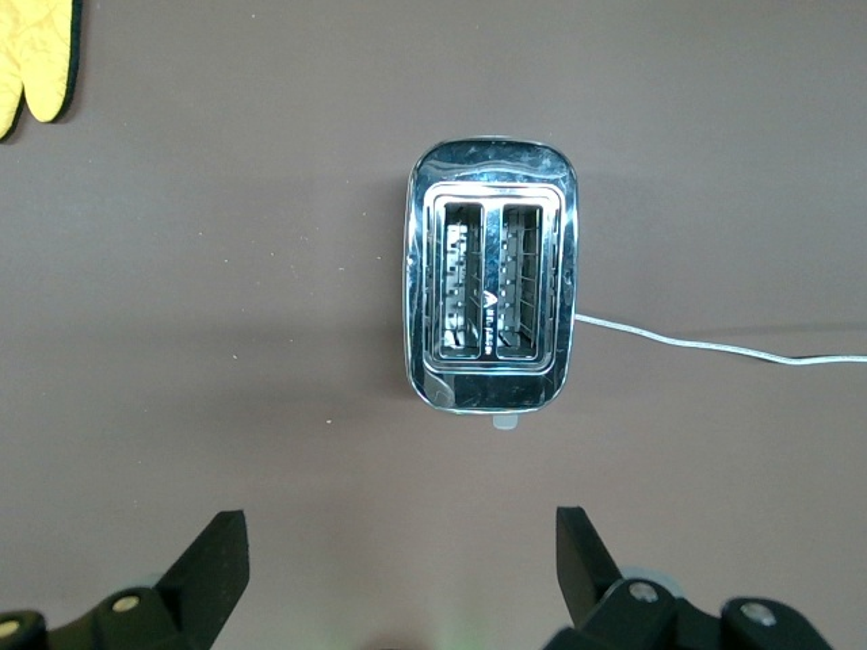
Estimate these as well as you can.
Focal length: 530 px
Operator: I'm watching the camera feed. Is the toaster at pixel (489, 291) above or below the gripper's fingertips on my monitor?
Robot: above
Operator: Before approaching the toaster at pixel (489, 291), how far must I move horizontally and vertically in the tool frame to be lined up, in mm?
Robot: right: 61 mm, up: 55 mm
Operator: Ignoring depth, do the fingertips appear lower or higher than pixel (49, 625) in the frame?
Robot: higher
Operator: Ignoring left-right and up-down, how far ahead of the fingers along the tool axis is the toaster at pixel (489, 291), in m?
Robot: ~0.313 m
